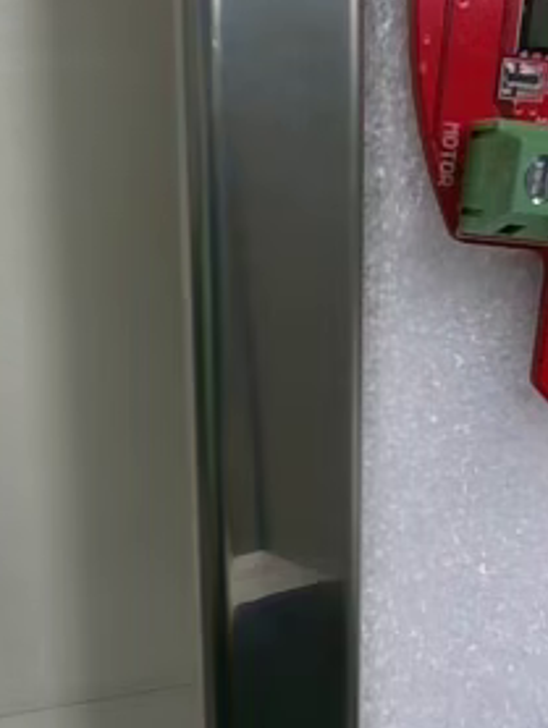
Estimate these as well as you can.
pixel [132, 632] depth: 0.133 m.
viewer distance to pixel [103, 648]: 0.133 m.
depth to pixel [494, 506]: 0.142 m.
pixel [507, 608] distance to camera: 0.144 m.
